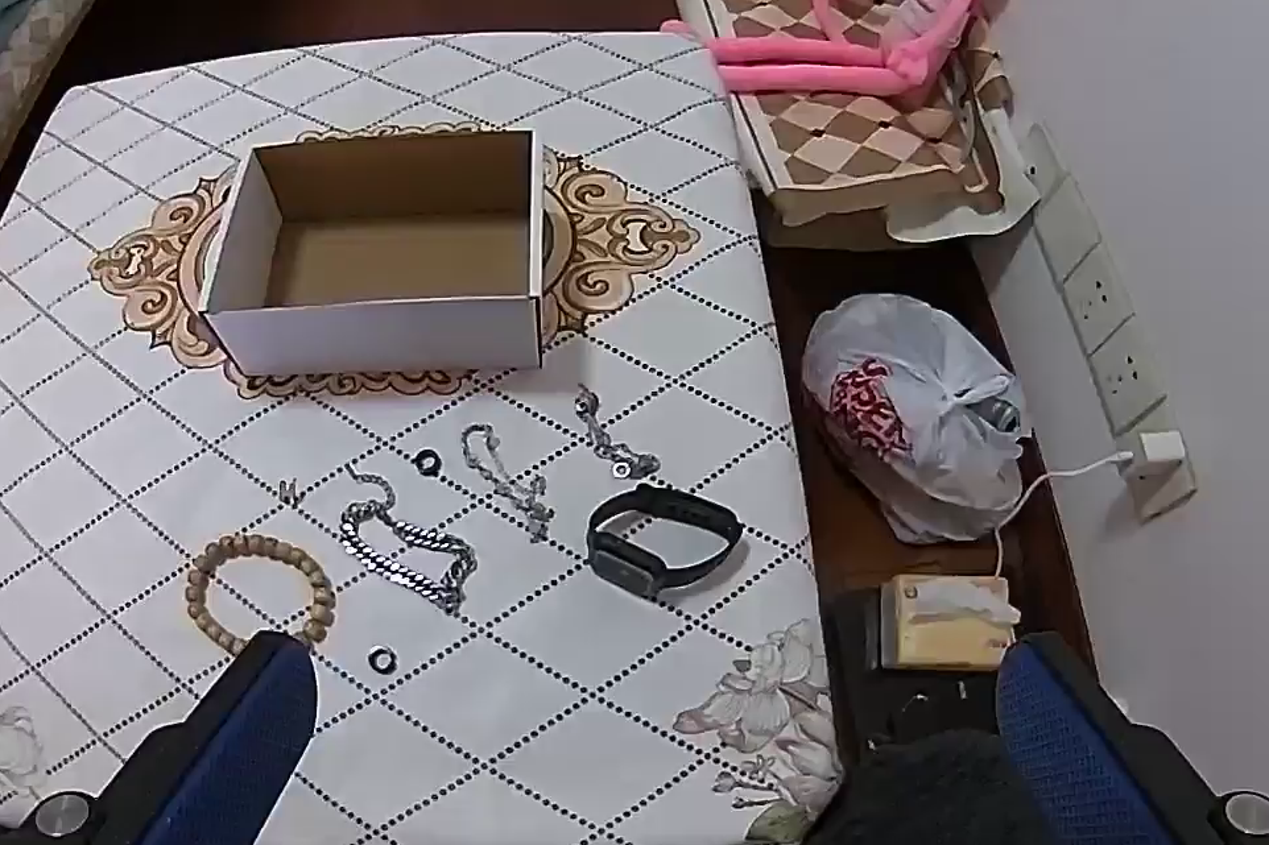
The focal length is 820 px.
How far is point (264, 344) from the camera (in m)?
0.41
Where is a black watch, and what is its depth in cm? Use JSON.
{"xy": [614, 554], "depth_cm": 38.0}
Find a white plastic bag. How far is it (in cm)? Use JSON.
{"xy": [922, 410], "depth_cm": 76.7}
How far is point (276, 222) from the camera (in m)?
0.47
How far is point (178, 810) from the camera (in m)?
0.07
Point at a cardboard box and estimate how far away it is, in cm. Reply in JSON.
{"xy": [358, 249], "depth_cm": 47.7}
